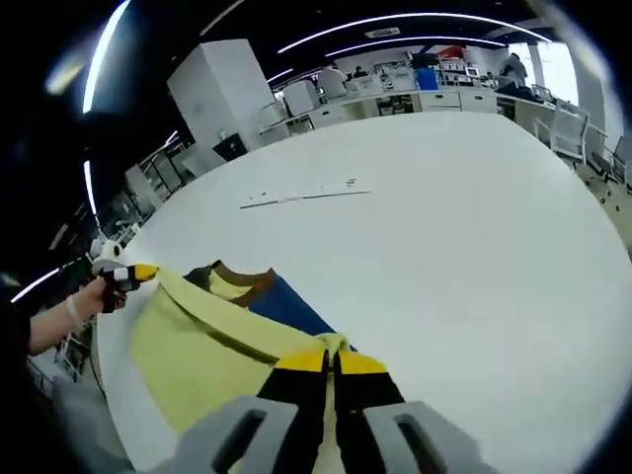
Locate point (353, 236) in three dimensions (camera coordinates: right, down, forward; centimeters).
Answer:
(3.0, -1.7, 24.0)

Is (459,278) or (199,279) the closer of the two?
(459,278)

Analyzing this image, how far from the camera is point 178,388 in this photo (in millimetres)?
136

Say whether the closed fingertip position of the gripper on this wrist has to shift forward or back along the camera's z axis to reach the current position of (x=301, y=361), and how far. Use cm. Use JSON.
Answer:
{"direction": "back", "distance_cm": 3.6}

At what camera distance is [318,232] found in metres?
0.269

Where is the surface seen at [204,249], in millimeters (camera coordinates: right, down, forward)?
(-242, -4, 361)

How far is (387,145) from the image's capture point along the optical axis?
0.421m

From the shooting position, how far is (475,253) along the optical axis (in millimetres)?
163

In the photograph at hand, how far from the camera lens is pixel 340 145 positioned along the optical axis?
524mm

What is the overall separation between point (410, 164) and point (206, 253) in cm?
40.5

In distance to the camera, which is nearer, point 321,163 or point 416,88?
point 321,163

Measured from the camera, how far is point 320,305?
18.6 cm

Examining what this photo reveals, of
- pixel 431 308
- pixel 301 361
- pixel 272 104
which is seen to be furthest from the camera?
pixel 272 104

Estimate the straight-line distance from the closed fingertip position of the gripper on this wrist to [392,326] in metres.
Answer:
0.045

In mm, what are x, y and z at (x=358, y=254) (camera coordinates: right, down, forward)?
(33, 3, 217)

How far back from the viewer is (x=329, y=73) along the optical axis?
2.793 meters

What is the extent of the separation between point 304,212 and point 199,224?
35.0cm

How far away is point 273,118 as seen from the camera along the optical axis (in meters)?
2.107

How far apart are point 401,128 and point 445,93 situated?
1.600 meters

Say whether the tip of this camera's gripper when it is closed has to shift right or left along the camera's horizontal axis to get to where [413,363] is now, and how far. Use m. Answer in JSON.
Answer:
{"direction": "right", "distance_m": 0.049}

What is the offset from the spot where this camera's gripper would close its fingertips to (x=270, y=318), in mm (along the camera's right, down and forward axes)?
(-63, 6, 50)

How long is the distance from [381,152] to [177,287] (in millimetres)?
451

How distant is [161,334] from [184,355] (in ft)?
0.268

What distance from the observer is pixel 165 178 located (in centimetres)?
427.9

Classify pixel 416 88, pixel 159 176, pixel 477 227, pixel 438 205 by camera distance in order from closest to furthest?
pixel 477 227, pixel 438 205, pixel 416 88, pixel 159 176

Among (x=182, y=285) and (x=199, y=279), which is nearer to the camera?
(x=182, y=285)

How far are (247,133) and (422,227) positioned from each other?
2881 millimetres
